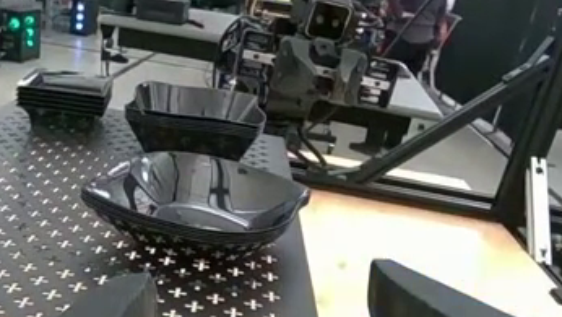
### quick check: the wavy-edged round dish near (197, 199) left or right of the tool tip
left

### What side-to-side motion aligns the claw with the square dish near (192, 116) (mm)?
left 22mm

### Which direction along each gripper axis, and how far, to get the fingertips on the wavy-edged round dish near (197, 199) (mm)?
left 17mm; down 42mm; forward 154mm

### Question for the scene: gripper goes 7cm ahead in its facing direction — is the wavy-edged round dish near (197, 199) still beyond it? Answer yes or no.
yes

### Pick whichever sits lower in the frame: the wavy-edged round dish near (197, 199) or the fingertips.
the fingertips

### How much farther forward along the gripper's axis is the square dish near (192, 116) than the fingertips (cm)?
approx. 23.8cm

